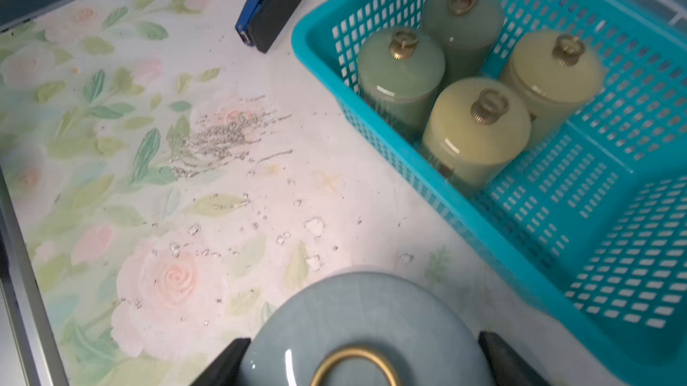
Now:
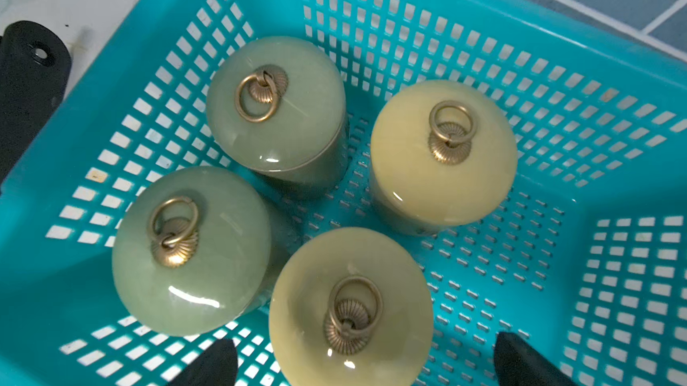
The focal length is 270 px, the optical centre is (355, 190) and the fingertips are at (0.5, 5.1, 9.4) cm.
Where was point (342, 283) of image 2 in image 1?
[489, 87]
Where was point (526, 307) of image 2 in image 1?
[571, 225]
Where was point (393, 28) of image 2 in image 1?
[530, 0]
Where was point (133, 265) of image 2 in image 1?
[375, 51]
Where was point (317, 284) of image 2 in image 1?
[472, 90]
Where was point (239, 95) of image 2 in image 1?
out of view
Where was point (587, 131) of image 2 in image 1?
[654, 103]
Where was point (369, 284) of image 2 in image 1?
[504, 93]
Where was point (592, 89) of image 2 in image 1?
[664, 68]
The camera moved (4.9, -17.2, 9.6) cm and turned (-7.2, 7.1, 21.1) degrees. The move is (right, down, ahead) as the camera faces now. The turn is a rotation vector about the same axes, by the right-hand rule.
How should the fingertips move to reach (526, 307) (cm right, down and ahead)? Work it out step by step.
Same point in image 1: (571, 225)
Lens distortion: small
Corrected for the turn = (571, 225) rotated by (7.2, -7.1, -21.1) degrees = (515, 122)
Shift in y = 122 − 307 = -185 px
Pixels from centre = 122 − 190 = -68 px
Depth = (focal length × move down − pixels from centre × move ahead) ÷ shift = (270 × (-17.2) − (-68) × 9.6) ÷ (-185) = (-4644 − (-652.8)) ÷ (-185) = -3991.2 ÷ (-185) = 21.6 cm
Right of the camera ≈ 13.7 cm
Down from the camera ≈ 8.8 cm
Offset = (right, down, depth) − fingertips = (13.7, 8.8, 21.6) − (0.5, 5.1, 9.4) = (13.2, 3.7, 12.2) cm
Between the fingers? no
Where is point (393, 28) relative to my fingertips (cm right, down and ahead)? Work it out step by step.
Same point in image 1: (530, 0)
Lens distortion: small, but non-square pixels can throw off triangulation
Depth ≈ 18.6 cm
Right of the camera ≈ 2.6 cm
Down from the camera ≈ -10.4 cm
Offset = (right, down, depth) − fingertips = (2.6, -10.4, 18.6) − (0.5, 5.1, 9.4) = (2.1, -15.5, 9.2) cm
Between the fingers? no
